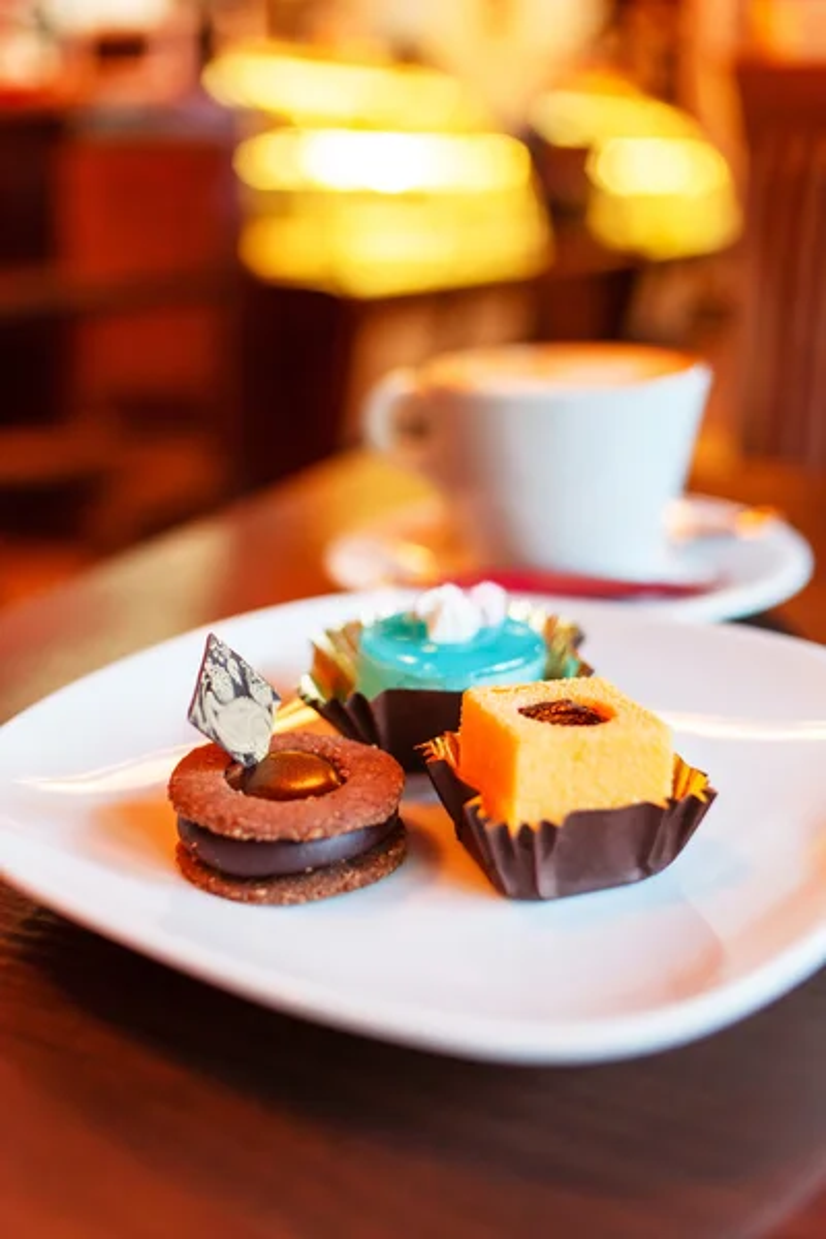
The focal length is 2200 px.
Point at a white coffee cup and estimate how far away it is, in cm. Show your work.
Location: (550, 447)
Opposite edges: (364, 422), (686, 467)
Span in the image = sqrt((686 - 364)**2 + (467 - 422)**2) = 325 px
Actual span ~ 9.2 cm
Depth = focal length * actual span / span in the image = 2200 * 9.2 / 325 = 62.3 cm
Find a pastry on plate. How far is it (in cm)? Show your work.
Location: (564, 787)
Opposite edges: (426, 756), (703, 816)
Span in the image = sqrt((703 - 426)**2 + (816 - 756)**2) = 283 px
Actual span ~ 5.4 cm
Depth = focal length * actual span / span in the image = 2200 * 5.4 / 283 = 42.0 cm
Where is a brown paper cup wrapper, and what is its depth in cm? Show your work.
Location: (575, 837)
Opposite edges: (455, 827), (688, 839)
Span in the image = sqrt((688 - 455)**2 + (839 - 827)**2) = 233 px
Actual span ~ 4.5 cm
Depth = focal length * actual span / span in the image = 2200 * 4.5 / 233 = 42.5 cm
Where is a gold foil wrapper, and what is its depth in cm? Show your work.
Location: (414, 703)
Opposite edges: (308, 705), (579, 653)
Span in the image = sqrt((579 - 308)**2 + (705 - 653)**2) = 276 px
Actual span ~ 6.1 cm
Depth = focal length * actual span / span in the image = 2200 * 6.1 / 276 = 48.6 cm
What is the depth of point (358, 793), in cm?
42.2
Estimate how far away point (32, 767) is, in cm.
45.6
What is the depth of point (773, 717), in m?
0.49
